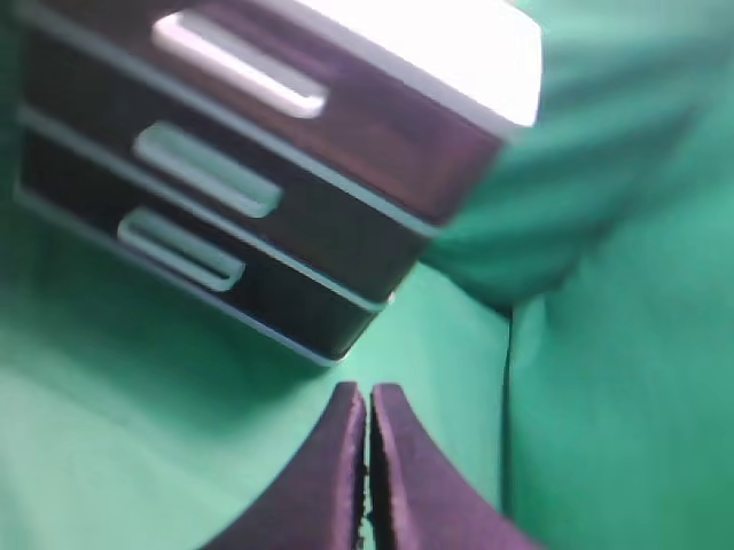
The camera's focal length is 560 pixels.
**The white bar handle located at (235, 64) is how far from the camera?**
36 cm

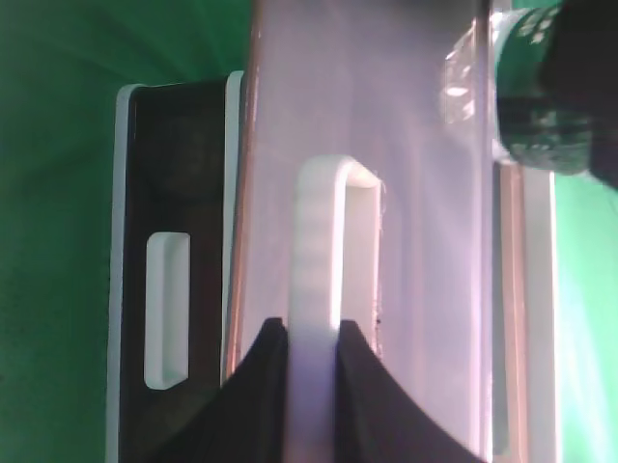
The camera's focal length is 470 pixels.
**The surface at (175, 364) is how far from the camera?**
30 cm

